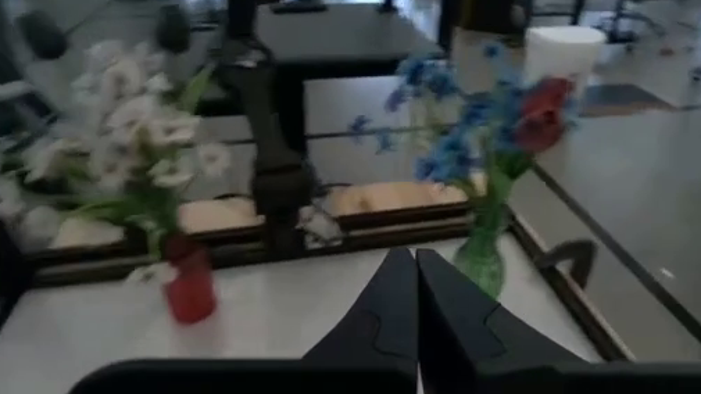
After mirroring the image left-to-right, would the red vase at (190, 296) sit to the left or right of the green vase at (476, 257)? Right.
If the green vase at (476, 257) started tipping sideways toward the flower at (171, 172), which side of the green vase at (476, 257), right or left as the camera sees it, would need a brace? Left.
Which side edge of the image is the red vase at (190, 296) close to, right or left? Left.
